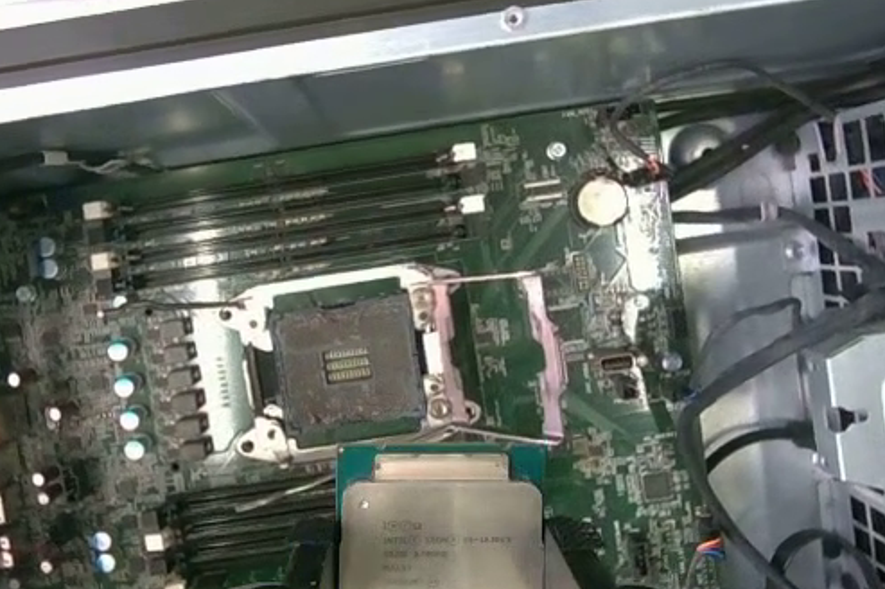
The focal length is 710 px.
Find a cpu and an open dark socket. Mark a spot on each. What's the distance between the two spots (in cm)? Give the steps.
Cpu: pixel (438, 570), depth ≈ 14.7 cm
Open dark socket: pixel (347, 374), depth ≈ 29.8 cm
Difference across the image ≈ 3.6 cm
Depth difference = 29.8 - 14.7 = 15.1 cm
Distance = sqrt(difference across the image^2 + depth difference^2) = sqrt(3.6^2 + 15.1^2) = 15.5 cm
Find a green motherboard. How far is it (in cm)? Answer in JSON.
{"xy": [614, 408], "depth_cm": 30.2}
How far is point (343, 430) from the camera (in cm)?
29.9
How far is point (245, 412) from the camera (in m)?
0.300
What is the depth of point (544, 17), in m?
0.147
